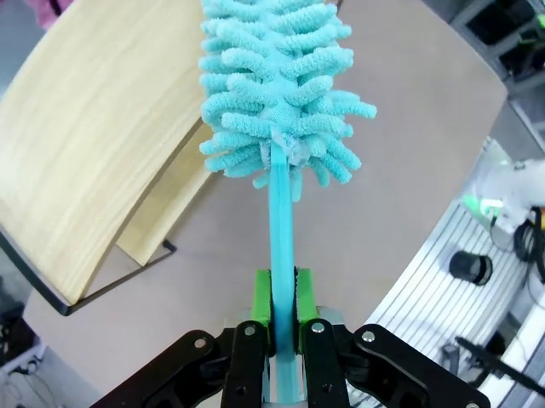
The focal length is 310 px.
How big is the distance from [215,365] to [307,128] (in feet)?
0.304

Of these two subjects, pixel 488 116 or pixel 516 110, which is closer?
pixel 488 116

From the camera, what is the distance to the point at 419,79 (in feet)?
1.908

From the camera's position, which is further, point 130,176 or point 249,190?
point 249,190

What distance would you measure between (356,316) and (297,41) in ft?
1.843

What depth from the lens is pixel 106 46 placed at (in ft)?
0.685

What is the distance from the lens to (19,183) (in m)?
0.202

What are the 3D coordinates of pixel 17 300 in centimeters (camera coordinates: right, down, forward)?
(-153.3, 55.2, 133.3)

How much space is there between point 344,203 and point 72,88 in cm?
48.2

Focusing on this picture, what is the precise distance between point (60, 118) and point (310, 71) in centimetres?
21.1

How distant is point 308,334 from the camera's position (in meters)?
0.100

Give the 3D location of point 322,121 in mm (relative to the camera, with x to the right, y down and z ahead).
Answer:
(19, -34, 116)

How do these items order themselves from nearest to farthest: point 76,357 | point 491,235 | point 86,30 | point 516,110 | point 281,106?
point 281,106
point 86,30
point 76,357
point 491,235
point 516,110

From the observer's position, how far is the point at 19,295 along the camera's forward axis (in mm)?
1335

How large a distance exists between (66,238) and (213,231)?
35.5 cm

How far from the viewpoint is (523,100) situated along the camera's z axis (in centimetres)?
152.7

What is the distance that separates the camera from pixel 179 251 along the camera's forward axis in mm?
555

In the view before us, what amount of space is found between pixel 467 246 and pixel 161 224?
77.8cm

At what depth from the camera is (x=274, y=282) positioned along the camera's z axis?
0.420 ft

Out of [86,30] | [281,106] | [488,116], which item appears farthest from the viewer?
[488,116]

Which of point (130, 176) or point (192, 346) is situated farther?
point (130, 176)

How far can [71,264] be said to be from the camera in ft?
0.682

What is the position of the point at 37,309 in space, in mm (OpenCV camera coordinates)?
(-539, 233, 534)
